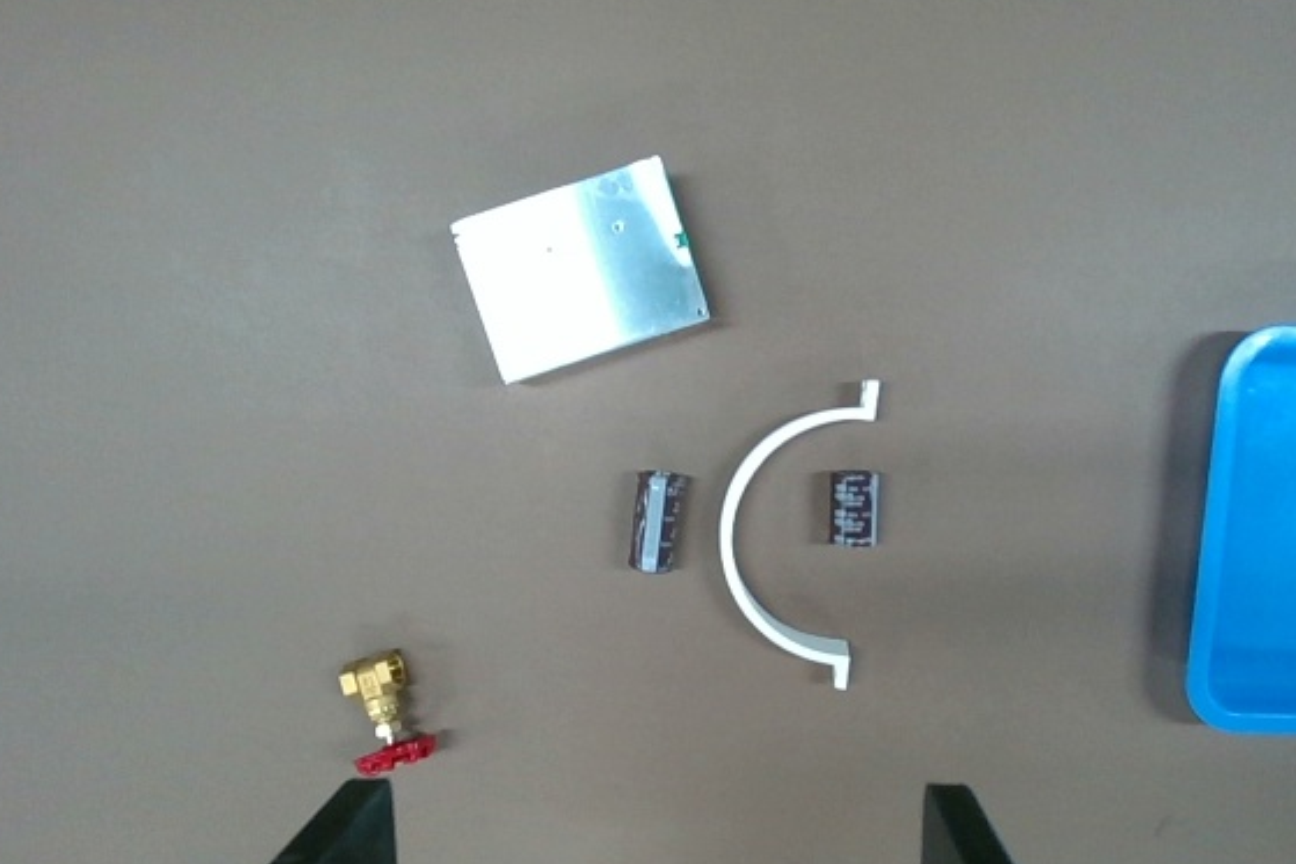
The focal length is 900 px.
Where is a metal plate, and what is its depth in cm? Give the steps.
Position in the image: (580, 269)
Opposite edges: (477, 304), (687, 236)
Size in pixels = √((687 − 477)² + (304 − 236)²) = 221 px
Real size ≈ 13.1 cm
Depth = focal length × real size ÷ size in pixels = 900 × 13.1 ÷ 221 = 53.3 cm
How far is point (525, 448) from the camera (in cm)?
58.3
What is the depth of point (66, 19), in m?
0.543
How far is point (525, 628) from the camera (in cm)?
59.9
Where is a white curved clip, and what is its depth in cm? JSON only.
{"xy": [817, 647], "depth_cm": 58.2}
